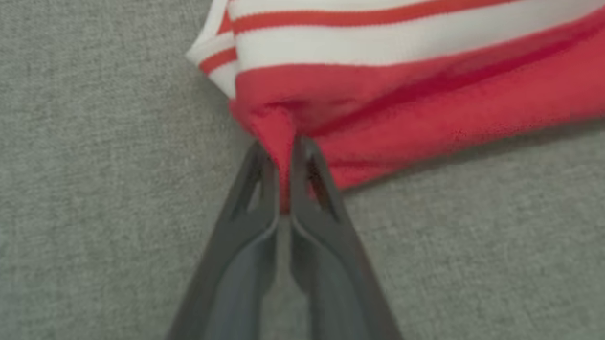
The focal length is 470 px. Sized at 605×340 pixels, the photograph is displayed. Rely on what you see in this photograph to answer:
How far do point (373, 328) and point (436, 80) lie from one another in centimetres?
6.9

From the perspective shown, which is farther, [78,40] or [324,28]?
[78,40]

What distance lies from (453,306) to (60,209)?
93mm

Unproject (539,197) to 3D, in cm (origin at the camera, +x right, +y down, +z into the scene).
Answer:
(5.8, 0.7, 12.1)

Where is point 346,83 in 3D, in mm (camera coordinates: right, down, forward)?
(10, -19, 103)

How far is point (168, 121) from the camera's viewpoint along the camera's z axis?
0.119 meters

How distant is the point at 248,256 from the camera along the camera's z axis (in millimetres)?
75

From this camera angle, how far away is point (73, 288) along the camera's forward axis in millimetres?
101

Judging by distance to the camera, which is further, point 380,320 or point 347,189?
point 347,189

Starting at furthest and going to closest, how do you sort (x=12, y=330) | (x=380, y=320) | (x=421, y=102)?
1. (x=421, y=102)
2. (x=12, y=330)
3. (x=380, y=320)

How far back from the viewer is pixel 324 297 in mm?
73

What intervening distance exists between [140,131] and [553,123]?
10.8 cm

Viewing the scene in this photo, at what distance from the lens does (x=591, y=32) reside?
0.131m

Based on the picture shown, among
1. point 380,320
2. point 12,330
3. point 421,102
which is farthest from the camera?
point 421,102

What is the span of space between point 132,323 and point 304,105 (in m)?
0.060

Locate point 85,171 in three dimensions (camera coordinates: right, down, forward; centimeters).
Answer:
(-5.3, 0.1, 11.2)

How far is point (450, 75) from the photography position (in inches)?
4.57

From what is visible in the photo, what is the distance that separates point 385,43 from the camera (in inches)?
4.15

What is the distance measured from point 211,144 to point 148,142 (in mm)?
16

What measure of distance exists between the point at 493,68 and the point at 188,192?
83 millimetres

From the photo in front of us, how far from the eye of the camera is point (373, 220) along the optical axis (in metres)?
0.114

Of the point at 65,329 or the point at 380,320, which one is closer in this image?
the point at 380,320

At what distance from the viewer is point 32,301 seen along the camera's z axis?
0.099m
